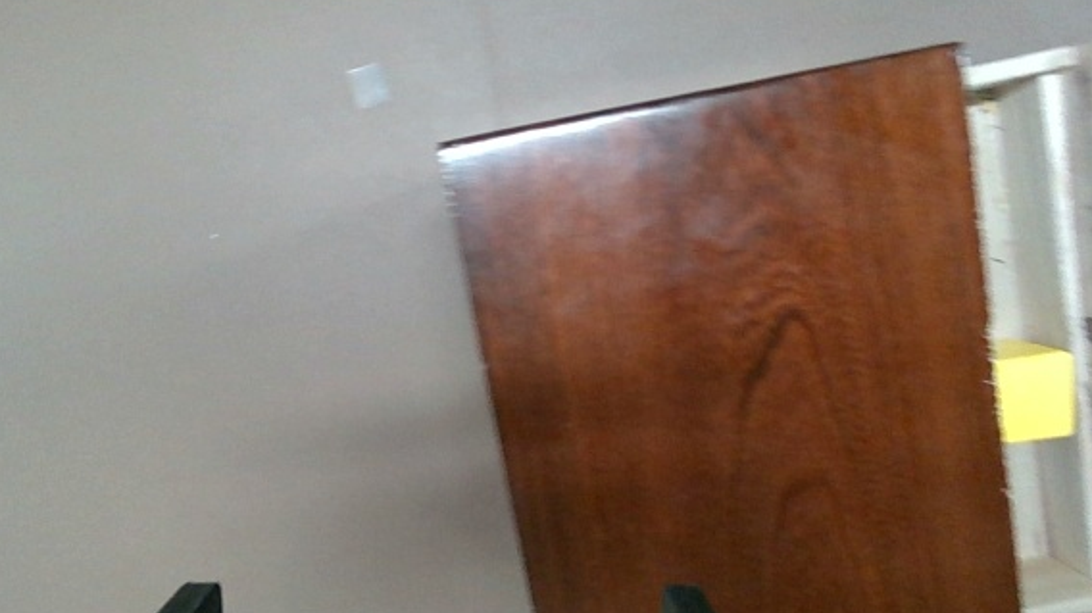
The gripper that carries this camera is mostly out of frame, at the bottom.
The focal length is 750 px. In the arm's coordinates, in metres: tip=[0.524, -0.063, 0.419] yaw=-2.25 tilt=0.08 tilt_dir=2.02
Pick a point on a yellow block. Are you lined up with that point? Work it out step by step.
Yellow block: pixel (1033, 375)
Where the gripper would land: (485, 375)
Error right in the picture ≈ 0.310 m
Error up in the picture ≈ -0.017 m
Picture right, in the arm's axes = (cos(yaw), sin(yaw)) = (cos(-2.25), sin(-2.25)) = (-0.628, -0.778)
Picture up, in the arm's axes = (-sin(yaw), cos(yaw)) = (0.778, -0.628)
Move = error right * picture right + error up * picture up = 0.310 * (-0.628, -0.778) + (-0.017) * (0.778, -0.628) = (-0.208, -0.231) m
Goal = tip + move = (0.524, -0.063) + (-0.208, -0.231) = (0.316, -0.294) m
Length of the move = sqrt((-0.208)^2 + (-0.231)^2) = 0.311 m
Lined up (within 0.02 m)? 0.311 >= 0.02, so no
